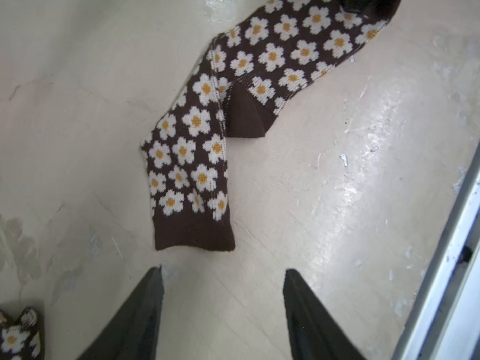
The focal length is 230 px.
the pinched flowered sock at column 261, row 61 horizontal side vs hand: right
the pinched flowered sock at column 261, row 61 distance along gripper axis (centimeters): 13.9
